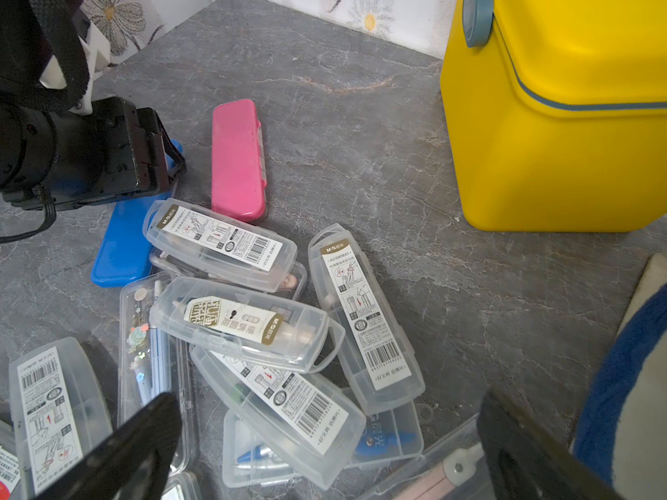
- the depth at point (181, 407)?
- 20.8 cm
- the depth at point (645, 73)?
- 14.0 cm
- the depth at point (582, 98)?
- 15.0 cm
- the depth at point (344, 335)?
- 20.7 cm
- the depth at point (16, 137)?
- 15.2 cm
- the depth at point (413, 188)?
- 30.2 cm
